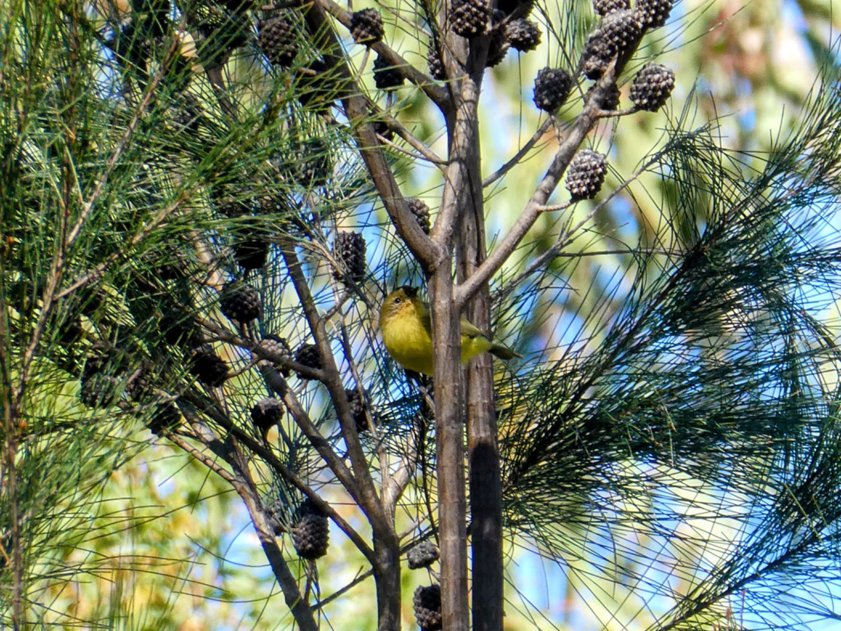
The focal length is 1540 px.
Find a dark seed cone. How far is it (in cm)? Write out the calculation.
Pixel: (610, 41)
Edges: (583, 72), (634, 12)
Apparent size = √((634 - 583)² + (72 - 12)²) = 79 px
Physical size ≈ 4.1 cm
Depth = focal length × physical size / apparent size = 1540 × 4.1 / 79 = 79.9 cm
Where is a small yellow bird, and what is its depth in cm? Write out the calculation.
Pixel: (418, 332)
Edges: (379, 317), (520, 356)
Apparent size = √((520 - 379)² + (356 - 317)²) = 146 px
Physical size ≈ 9.3 cm
Depth = focal length × physical size / apparent size = 1540 × 9.3 / 146 = 98.1 cm
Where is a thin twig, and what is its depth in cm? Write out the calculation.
Pixel: (519, 153)
Edges: (483, 187), (553, 118)
Apparent size = √((553 - 483)² + (187 - 118)²) = 98 px
Physical size ≈ 5.4 cm
Depth = focal length × physical size / apparent size = 1540 × 5.4 / 98 = 84.9 cm
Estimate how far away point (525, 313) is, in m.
0.958
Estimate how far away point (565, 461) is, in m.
0.893
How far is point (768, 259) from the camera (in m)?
0.879
